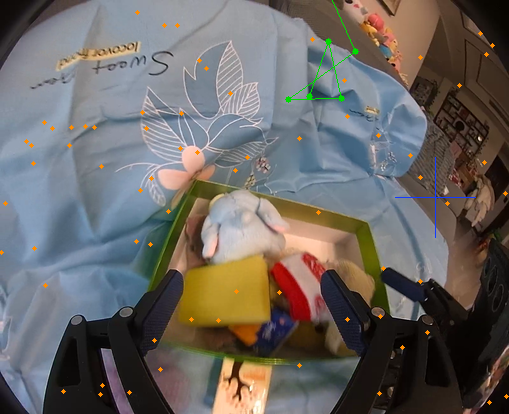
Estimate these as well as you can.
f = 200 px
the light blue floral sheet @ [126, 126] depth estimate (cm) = 15.6
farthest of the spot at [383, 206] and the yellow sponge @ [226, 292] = spot at [383, 206]
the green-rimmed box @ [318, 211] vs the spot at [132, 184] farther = green-rimmed box @ [318, 211]
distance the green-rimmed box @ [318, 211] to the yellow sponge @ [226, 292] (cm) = 17.3
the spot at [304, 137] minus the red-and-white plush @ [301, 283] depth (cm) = 18.4
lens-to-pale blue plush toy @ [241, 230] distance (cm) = 19.1
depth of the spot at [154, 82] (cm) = 14.8
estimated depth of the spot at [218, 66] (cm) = 17.3
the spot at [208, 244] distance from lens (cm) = 19.7
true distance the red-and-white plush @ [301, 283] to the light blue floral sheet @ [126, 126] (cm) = 23.5
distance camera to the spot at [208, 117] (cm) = 19.9
